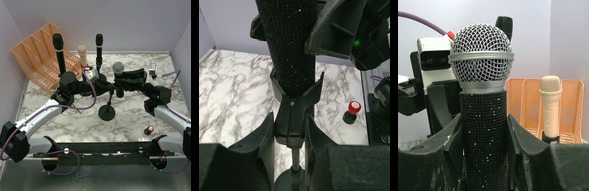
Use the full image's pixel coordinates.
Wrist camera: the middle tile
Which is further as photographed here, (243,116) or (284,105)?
(243,116)

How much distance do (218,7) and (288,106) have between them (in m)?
0.74

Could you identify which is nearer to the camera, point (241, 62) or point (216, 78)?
point (216, 78)

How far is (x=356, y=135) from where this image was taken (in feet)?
1.54

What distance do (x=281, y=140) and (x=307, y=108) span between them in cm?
4.6

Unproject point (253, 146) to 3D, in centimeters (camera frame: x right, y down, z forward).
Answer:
(-1.9, 2.4, 7.4)

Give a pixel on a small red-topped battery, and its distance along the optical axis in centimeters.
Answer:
(353, 110), 45.6 centimeters

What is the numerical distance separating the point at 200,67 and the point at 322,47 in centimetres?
73.2

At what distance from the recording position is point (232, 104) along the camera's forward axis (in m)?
0.55

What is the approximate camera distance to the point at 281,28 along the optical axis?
3.84 inches

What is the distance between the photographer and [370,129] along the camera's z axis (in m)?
0.48

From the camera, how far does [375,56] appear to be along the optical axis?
0.856 feet

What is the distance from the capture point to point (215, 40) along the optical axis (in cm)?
80.9

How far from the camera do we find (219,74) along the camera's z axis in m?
0.66

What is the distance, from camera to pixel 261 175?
7.4 centimetres

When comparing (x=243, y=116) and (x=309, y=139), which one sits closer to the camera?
(x=309, y=139)

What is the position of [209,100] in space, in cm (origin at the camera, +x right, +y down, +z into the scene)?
(-30.4, 1.7, 56.5)

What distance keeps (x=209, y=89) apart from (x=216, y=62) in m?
0.18
